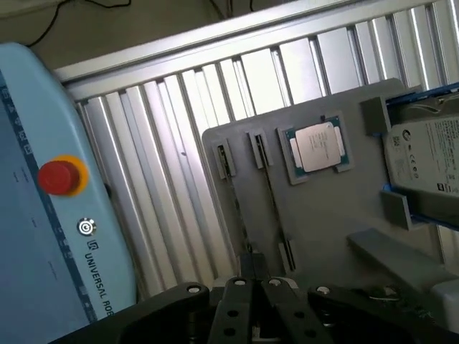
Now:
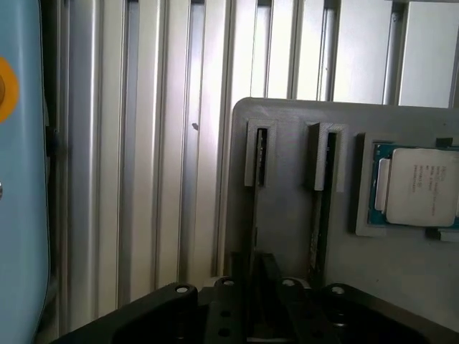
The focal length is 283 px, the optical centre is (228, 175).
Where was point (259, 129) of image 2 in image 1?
[218, 146]
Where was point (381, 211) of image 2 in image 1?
[301, 167]
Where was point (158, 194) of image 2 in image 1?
[175, 200]
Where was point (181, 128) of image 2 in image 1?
[175, 157]
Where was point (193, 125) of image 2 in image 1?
[182, 153]
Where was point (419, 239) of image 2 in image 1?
[330, 174]
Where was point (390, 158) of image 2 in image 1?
[295, 137]
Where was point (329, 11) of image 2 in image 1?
[237, 63]
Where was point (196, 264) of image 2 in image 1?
[211, 233]
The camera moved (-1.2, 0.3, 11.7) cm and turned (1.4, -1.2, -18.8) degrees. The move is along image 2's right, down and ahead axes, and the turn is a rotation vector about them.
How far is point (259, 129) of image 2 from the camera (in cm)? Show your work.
In image 1: (218, 146)
Lens distortion: small
Without the rotation = (218, 146) rotated by (-1.4, 1.2, 18.8) degrees = (233, 152)
Shift in x = 233 - 259 = -26 px
Pixels from centre = 233 - 228 = 5 px
Depth = (focal length · move right - pixels from centre · move ahead) / shift = (283 · (-1.2) - 5 · 11.7) / (-26) = (-339.6 - 58.5) / (-26) = -398.1 / (-26) = 15.3 cm
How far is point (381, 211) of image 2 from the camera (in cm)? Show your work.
In image 1: (301, 167)
Lens distortion: small
Without the rotation = (301, 167) rotated by (-1.4, 1.2, 18.8) degrees = (305, 199)
Shift in x = 305 - 381 = -76 px
Pixels from centre = 305 - 228 = 77 px
Depth = (focal length · move right - pixels from centre · move ahead) / shift = (283 · (-1.2) - 77 · 11.7) / (-76) = (-339.6 - 900.9) / (-76) = -1240.5 / (-76) = 16.3 cm
